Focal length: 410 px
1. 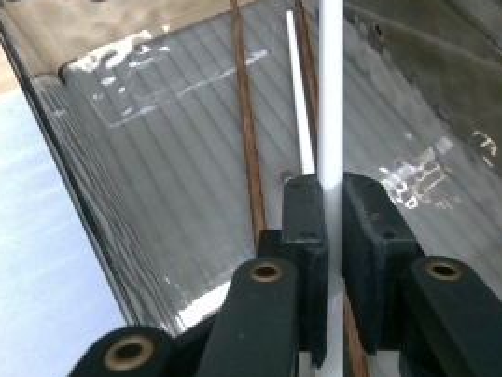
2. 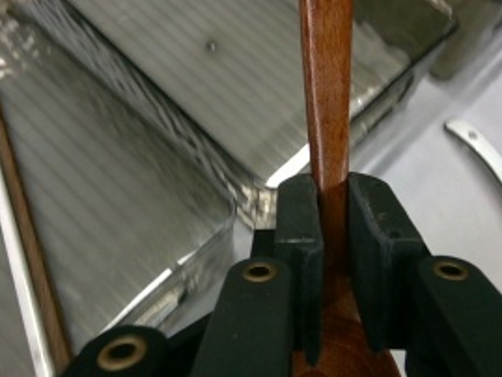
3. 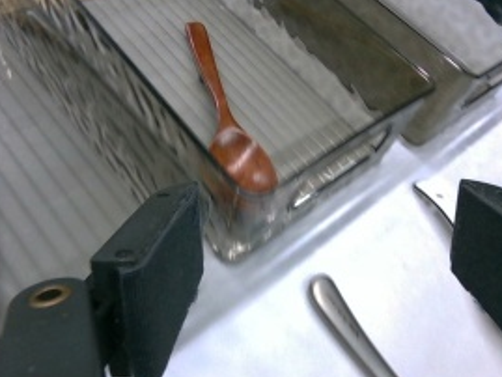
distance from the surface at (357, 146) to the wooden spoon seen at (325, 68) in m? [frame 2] 0.16
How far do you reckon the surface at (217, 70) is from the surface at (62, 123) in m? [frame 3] 0.12
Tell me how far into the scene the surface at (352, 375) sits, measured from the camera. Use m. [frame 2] 0.09
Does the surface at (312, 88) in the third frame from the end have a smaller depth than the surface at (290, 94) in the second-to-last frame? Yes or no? yes
